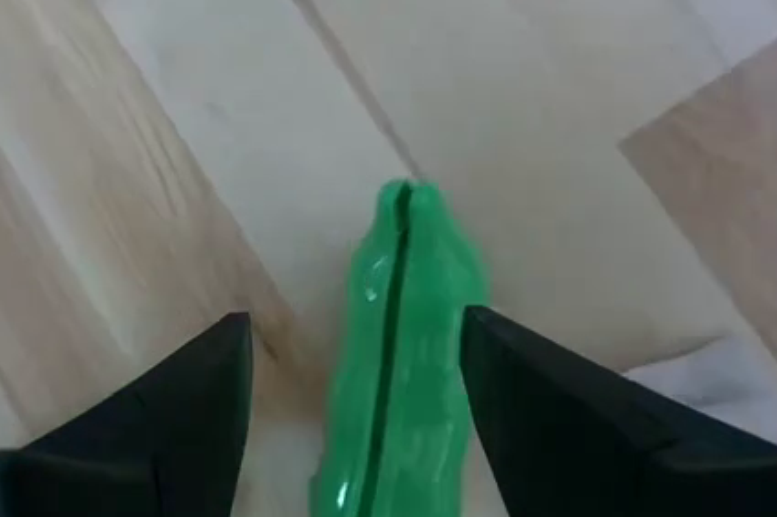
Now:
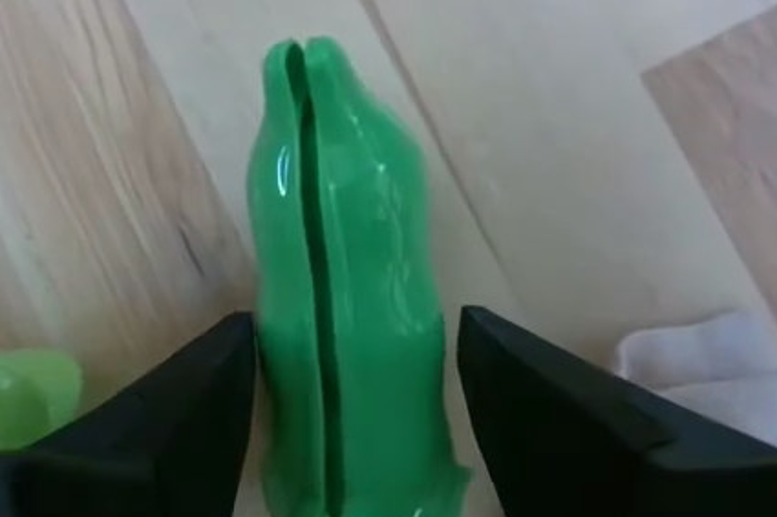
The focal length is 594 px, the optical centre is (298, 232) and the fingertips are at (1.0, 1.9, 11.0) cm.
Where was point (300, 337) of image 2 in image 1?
[362, 409]
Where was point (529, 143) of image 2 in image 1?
[525, 214]
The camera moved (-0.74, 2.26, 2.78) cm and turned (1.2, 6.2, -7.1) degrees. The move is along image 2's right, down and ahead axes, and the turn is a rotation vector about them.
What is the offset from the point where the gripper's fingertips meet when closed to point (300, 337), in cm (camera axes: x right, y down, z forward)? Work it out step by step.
In image 1: (362, 409)
Lens distortion: small
With the camera's turn undone = (362, 409) rotated by (-1.2, -6.2, 7.1) degrees = (275, 425)
Disparity in y = 425 - 337 = 88 px
Pixels from centre = 425 - 232 = 193 px
Depth = (focal length × move down - pixels from centre × move ahead) / disparity = (594 × 2.26 - 193 × 2.78) / 88 = (1342.44 - 536.54) / 88 = 805.9 / 88 = 9.2 cm
Right of the camera = (x - centre x) × depth / focal length = (300 - 298) × 9.2 / 594 = 0.0 cm
Down from the camera = (y - centre y) × depth / focal length = (337 - 232) × 9.2 / 594 = 1.6 cm
From the fingertips = (right, down, depth) - fingertips = (0.0, 1.6, 9.2) - (1.0, 1.9, 11.0) = (-1.0, -0.3, -1.8) cm
Between the fingers? yes
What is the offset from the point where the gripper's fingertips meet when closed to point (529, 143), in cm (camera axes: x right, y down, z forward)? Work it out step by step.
In image 1: (525, 214)
Lens distortion: small
With the camera's turn undone = (525, 214) rotated by (-1.2, -6.2, 7.1) degrees = (454, 250)
Disparity in y = 250 - 143 = 107 px
Pixels from centre = 250 - 232 = 18 px
Depth = (focal length × move down - pixels from centre × move ahead) / disparity = (594 × 2.26 - 18 × 2.78) / 107 = (1342.44 - 50.04) / 107 = 1292.4 / 107 = 12.1 cm
Right of the camera = (x - centre x) × depth / focal length = (529 - 298) × 12.1 / 594 = 4.7 cm
Down from the camera = (y - centre y) × depth / focal length = (143 - 232) × 12.1 / 594 = -1.8 cm
From the fingertips = (right, down, depth) - fingertips = (4.7, -1.8, 12.1) - (1.0, 1.9, 11.0) = (3.7, -3.7, 1.1) cm
Between the fingers? no
